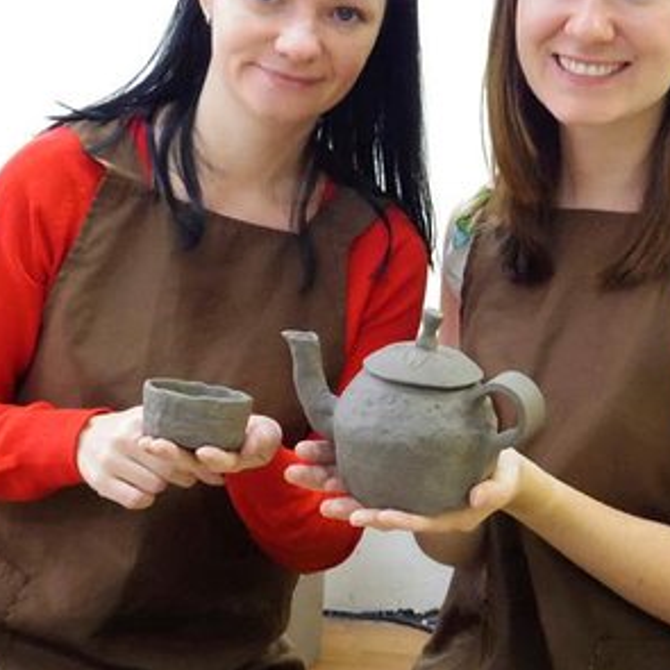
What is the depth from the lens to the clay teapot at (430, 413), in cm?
120.0
